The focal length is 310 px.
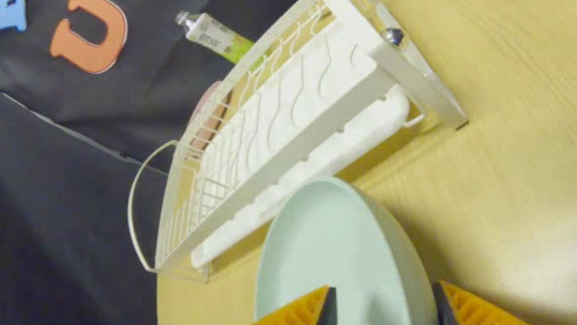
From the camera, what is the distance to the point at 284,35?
22.50 inches

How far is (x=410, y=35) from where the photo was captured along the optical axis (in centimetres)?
25.9

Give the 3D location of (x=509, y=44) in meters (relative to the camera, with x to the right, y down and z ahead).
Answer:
(0.148, -0.100, 0.166)

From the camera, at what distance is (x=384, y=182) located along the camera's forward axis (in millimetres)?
209

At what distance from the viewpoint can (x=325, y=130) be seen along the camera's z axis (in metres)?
0.180

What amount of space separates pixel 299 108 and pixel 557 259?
300 millimetres

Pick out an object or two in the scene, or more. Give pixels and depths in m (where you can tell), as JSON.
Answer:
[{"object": "pale green plate", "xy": [346, 313]}, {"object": "white dish rack", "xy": [298, 109], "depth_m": 0.350}, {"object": "tube", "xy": [212, 36], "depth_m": 0.535}]

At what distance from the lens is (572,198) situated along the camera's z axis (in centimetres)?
10.2

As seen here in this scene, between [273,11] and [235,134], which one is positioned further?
[273,11]

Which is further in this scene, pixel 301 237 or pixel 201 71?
pixel 201 71

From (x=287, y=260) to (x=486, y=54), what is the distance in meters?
0.235

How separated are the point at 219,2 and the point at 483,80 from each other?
771 millimetres

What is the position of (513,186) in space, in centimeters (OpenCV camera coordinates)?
(11.5, 1.5, 13.2)

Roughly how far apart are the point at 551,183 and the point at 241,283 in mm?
317

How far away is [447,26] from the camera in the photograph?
0.224 meters

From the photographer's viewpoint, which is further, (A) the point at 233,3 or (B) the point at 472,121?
(A) the point at 233,3

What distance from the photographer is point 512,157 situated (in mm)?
138

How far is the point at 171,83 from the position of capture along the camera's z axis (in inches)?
37.62
